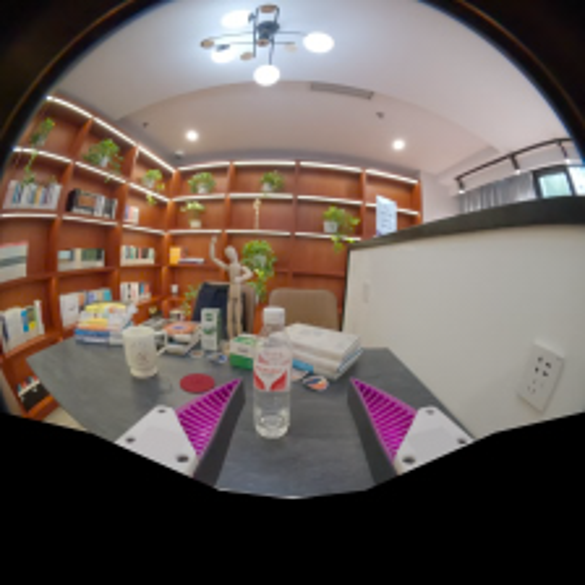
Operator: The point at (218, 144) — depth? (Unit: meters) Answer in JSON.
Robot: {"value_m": 2.19}
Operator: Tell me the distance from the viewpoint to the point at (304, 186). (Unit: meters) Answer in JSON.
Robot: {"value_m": 2.58}
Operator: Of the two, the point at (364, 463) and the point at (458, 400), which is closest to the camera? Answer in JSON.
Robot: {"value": "point at (364, 463)"}
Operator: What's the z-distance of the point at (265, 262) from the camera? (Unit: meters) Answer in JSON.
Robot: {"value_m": 2.50}
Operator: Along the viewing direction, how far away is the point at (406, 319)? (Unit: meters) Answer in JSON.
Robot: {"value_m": 0.68}
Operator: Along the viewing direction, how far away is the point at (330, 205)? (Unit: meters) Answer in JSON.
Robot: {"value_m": 2.60}
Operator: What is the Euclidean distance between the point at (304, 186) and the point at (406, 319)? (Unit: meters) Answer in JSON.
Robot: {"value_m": 2.35}
